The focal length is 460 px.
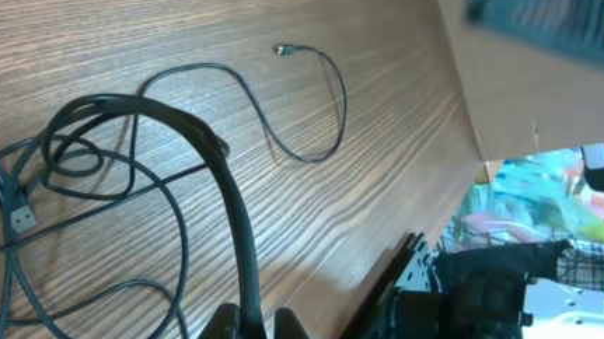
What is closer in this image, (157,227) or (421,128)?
(157,227)

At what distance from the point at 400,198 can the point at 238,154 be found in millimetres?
319

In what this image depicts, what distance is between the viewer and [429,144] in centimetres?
76.4

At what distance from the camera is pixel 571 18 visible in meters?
0.228

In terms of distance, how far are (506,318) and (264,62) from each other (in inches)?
13.21

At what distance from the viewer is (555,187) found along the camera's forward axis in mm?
2451

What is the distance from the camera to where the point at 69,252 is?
276 millimetres

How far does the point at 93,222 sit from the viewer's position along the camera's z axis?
0.957ft

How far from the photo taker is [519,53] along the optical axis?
2.818 ft

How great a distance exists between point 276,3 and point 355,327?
363 mm

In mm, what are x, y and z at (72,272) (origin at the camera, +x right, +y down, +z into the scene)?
(-146, 66, 276)

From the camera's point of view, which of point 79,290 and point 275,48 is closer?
point 79,290

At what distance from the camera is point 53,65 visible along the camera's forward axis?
0.284 metres

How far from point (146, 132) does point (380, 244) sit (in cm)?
35.9

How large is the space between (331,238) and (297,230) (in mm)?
60

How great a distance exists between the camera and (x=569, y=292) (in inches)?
17.49

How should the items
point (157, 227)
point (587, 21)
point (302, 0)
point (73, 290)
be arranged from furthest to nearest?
point (302, 0) → point (157, 227) → point (73, 290) → point (587, 21)

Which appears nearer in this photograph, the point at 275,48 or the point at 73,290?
the point at 73,290

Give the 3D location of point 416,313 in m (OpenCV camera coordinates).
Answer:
(0.125, 0.158, 0.512)

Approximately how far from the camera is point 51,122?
0.268m

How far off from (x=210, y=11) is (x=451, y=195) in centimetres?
56.6

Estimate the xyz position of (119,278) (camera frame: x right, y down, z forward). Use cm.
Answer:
(-12.5, 7.5, 30.2)

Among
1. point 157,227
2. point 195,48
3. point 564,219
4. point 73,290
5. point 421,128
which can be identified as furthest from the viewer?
point 564,219
